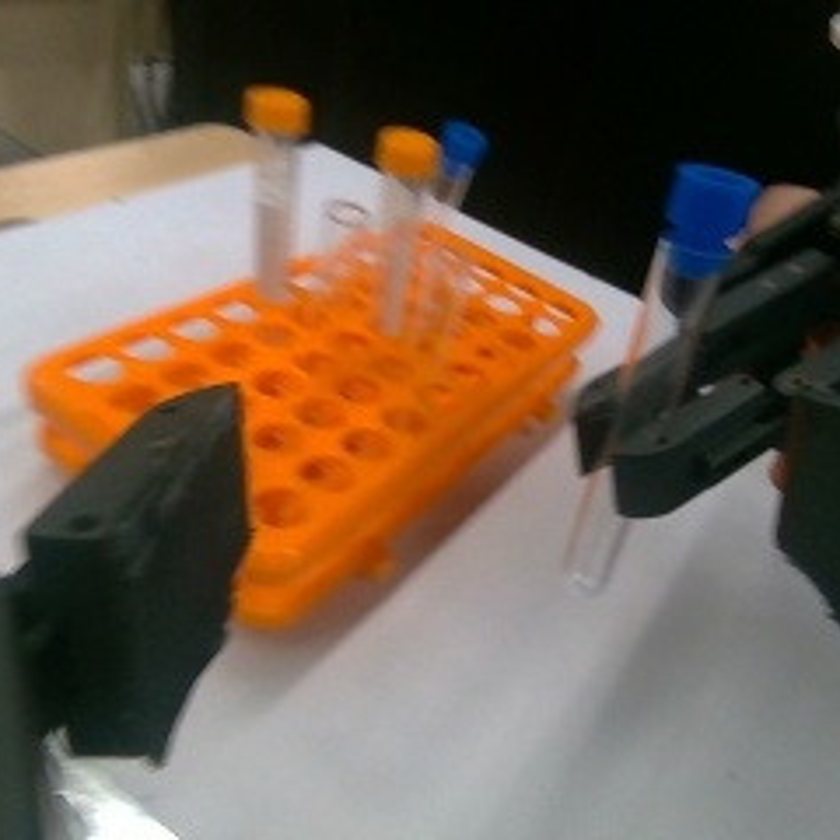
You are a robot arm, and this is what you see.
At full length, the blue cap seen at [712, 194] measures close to 2.2 centimeters.
